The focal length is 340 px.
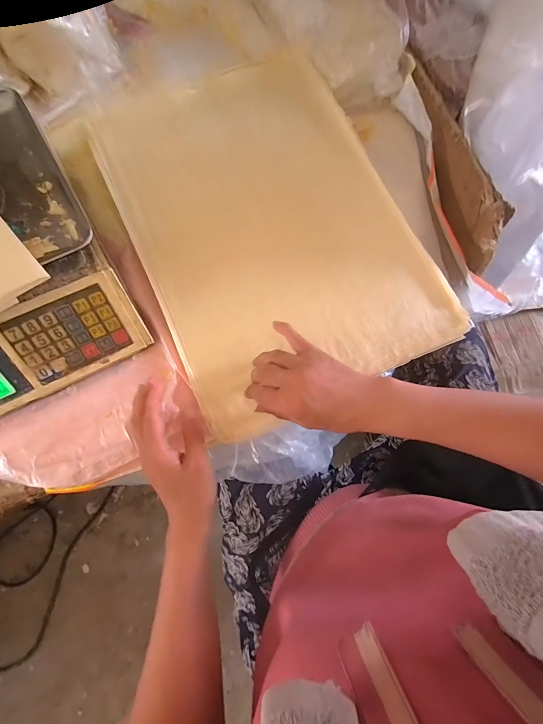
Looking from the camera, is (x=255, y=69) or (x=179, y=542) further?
(x=255, y=69)

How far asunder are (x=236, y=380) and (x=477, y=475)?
28.1 centimetres

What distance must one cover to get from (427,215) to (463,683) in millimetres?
511

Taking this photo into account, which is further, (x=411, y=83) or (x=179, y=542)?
(x=411, y=83)

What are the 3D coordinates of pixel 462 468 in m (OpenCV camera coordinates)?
(0.207, 0.115, 0.366)

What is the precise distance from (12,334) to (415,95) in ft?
1.976

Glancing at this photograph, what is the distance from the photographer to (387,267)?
1.383ft

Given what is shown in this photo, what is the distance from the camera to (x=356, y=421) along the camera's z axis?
30.1cm

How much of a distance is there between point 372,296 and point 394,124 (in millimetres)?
309

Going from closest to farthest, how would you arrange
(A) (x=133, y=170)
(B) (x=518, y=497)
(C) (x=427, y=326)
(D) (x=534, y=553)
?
(D) (x=534, y=553) → (B) (x=518, y=497) → (C) (x=427, y=326) → (A) (x=133, y=170)

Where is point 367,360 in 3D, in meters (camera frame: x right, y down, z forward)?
(0.113, -0.002, 0.397)

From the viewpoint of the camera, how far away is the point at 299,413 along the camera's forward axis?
303mm

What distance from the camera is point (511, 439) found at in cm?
28.1

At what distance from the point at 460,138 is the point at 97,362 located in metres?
0.538

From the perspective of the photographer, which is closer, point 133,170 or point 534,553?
point 534,553

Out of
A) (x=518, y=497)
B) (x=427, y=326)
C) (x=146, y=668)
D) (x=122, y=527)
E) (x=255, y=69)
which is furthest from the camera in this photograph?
(x=122, y=527)

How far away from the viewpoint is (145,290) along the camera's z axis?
0.426 meters

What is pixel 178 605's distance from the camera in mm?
294

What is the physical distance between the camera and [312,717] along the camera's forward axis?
0.150m

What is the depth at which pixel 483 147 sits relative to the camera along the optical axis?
0.439 metres

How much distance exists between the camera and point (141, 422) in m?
0.330

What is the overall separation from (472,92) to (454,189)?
108 millimetres

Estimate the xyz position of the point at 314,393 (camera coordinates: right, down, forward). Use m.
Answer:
(0.038, 0.028, 0.300)
